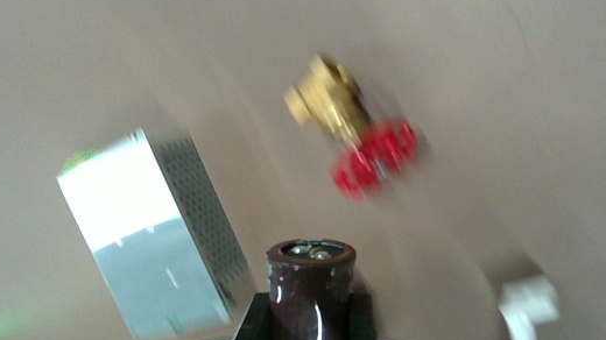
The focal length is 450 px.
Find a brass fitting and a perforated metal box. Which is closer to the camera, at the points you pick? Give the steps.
Brass fitting: at (326, 100), depth ≈ 24.9 cm
Perforated metal box: at (145, 205), depth ≈ 29.7 cm
Compare the depths: 24.9 < 29.7
Closer: brass fitting
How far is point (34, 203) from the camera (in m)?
0.399
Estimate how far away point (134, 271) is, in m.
0.316
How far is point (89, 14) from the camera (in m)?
0.327
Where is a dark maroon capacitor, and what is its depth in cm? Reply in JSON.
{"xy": [310, 270], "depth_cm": 13.9}
